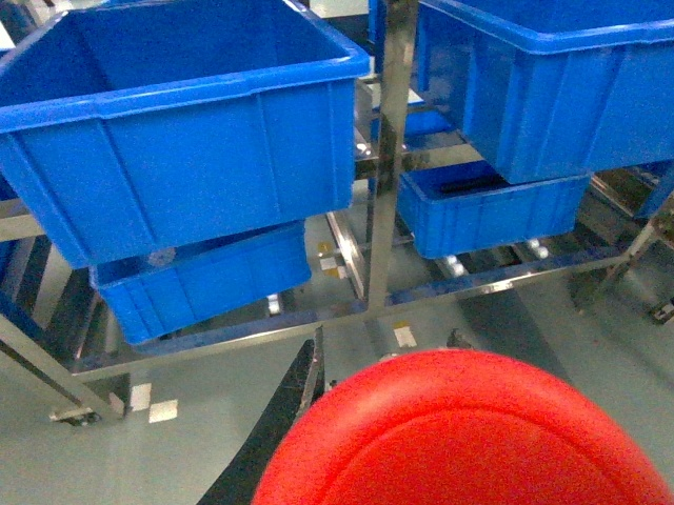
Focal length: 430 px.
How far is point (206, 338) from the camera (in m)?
0.886
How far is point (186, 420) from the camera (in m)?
1.035
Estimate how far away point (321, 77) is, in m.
0.367
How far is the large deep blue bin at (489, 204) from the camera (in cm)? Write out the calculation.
Actual size ≈ 43.3 cm
Endpoints: (402, 218), (584, 189)
Size in the image = √((584 − 402)² + (218 − 189)²) = 184 px
Depth = focal length × actual size / size in the image = 430 × 43.3 / 184 = 101.2 cm
